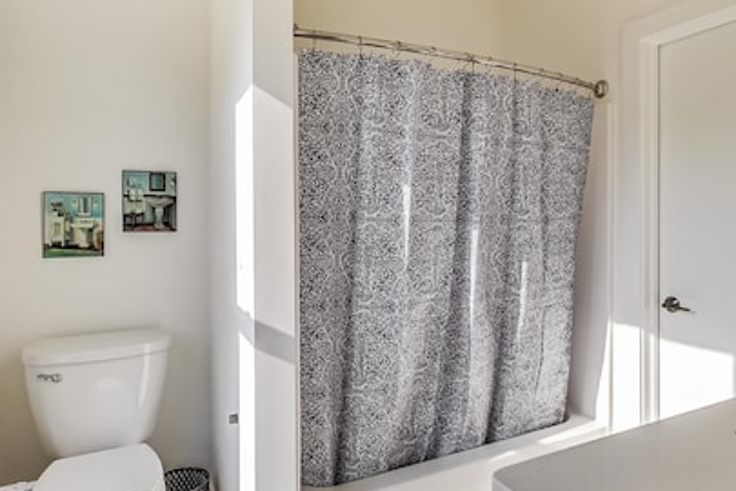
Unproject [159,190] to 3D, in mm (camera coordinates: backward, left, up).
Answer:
(-2030, 846, 232)

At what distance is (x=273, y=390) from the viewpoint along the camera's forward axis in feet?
4.49

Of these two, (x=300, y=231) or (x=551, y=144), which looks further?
(x=551, y=144)

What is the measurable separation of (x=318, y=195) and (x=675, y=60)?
4.80 feet

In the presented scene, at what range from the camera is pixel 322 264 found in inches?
61.6

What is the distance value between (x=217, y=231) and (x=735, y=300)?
6.30 feet

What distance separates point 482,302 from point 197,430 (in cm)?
132

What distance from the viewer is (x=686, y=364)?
1801 mm

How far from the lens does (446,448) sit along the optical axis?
182 cm

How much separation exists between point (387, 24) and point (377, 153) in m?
1.07

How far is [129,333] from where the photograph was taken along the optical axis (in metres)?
1.96

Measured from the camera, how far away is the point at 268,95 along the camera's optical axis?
131cm

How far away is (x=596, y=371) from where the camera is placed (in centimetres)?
208

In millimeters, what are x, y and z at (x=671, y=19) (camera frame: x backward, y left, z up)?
(-1677, -1124, 837)

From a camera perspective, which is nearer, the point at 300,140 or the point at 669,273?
the point at 300,140

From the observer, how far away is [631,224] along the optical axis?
190cm

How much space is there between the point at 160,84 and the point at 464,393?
5.65 feet

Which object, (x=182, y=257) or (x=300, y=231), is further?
(x=182, y=257)

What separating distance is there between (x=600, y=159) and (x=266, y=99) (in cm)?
146

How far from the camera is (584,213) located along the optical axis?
2.11 metres

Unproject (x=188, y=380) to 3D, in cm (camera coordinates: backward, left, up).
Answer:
(-212, 74, -56)
